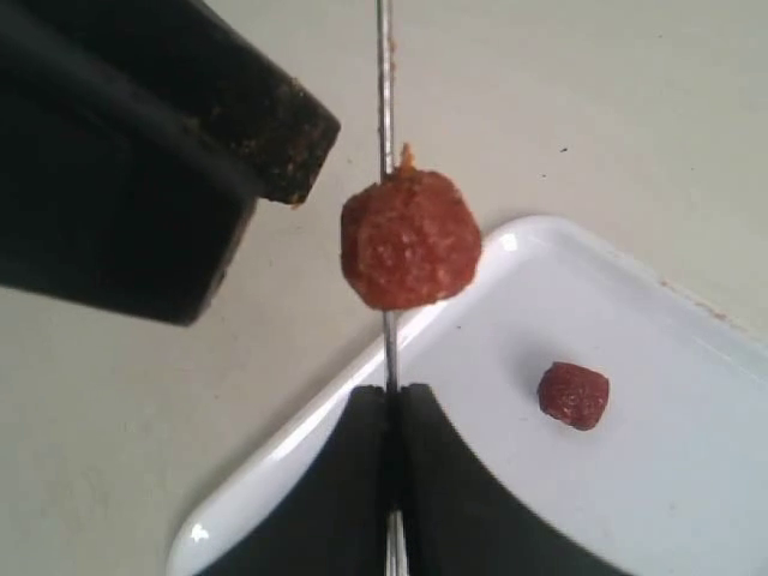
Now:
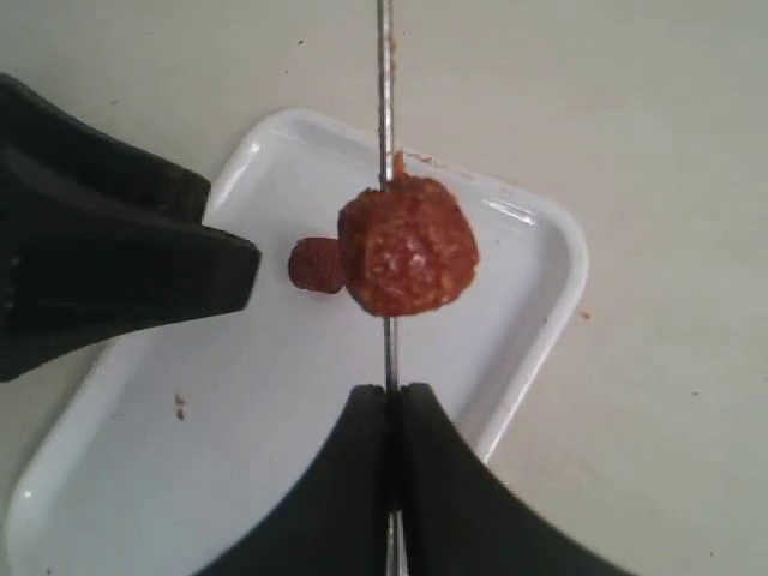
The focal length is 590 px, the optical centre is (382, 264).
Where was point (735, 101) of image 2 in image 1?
out of view
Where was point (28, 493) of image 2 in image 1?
[203, 533]
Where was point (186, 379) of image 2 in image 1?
hidden
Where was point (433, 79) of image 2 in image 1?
[726, 226]
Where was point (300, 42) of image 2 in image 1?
[564, 150]
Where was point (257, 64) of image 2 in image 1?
[512, 160]
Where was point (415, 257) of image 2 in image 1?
moved
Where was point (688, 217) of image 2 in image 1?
out of view
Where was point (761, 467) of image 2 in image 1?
out of view
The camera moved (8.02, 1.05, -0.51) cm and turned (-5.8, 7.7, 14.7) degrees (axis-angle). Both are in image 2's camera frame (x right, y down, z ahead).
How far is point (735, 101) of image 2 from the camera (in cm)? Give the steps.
Match in image 1: out of view, so can't triangulate
Depth ≈ 22.0 cm
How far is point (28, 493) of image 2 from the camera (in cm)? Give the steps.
Match in image 1: (203, 533)
Lens distortion: small
Corrected for the turn = (203, 533) rotated by (5.8, -7.7, -14.7) degrees = (191, 520)
Disparity in x = 191 − 28 = 163 px
Pixels from centre = 191 − 382 = -191 px
Depth = (focal length × move right − pixels from centre × move ahead) / disparity = (590 × 8.02 − (-191) × (-0.51)) / 163 = (4731.8 − 97.41) / 163 = 4634.39 / 163 = 28.4 cm
